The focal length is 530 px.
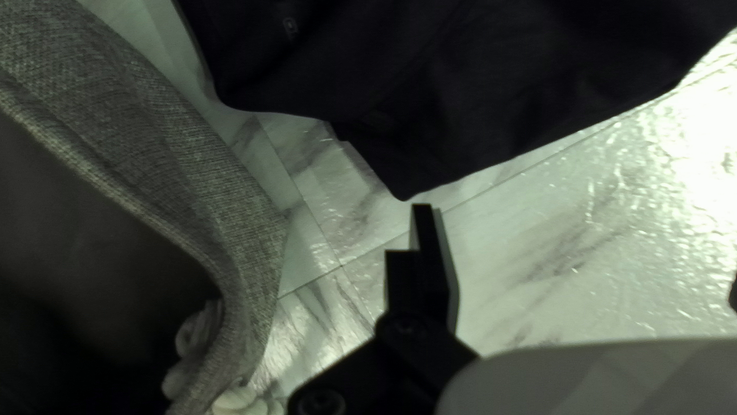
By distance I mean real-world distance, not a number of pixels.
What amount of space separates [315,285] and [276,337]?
40 mm

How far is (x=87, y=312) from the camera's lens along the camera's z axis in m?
0.306

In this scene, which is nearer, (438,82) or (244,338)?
(244,338)

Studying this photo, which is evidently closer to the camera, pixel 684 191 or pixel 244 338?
pixel 244 338

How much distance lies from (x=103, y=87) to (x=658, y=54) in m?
0.228

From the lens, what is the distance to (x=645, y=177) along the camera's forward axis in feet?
0.900

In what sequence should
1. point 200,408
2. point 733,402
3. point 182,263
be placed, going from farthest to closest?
1. point 182,263
2. point 200,408
3. point 733,402

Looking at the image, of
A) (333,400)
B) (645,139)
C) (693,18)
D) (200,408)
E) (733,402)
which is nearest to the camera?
(733,402)

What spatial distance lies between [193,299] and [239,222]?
0.213ft

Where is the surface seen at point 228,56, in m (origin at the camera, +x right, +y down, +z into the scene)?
(-0.067, -0.072, 0.259)

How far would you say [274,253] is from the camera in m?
0.276

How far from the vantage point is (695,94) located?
0.874 feet

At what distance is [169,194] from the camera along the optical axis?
197mm

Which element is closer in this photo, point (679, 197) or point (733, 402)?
point (733, 402)

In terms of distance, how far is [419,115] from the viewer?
25.2cm

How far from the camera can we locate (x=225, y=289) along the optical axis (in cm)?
18.5

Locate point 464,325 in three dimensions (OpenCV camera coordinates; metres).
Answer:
(0.053, 0.066, 0.293)

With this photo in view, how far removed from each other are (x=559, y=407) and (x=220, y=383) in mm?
163

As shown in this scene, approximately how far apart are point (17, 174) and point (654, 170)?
0.343m

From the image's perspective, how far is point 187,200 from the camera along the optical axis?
0.202 meters

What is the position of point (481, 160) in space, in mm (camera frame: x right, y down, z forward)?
(54, -22, 255)

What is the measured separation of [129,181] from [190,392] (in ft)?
0.259

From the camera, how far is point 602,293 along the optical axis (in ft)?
0.932
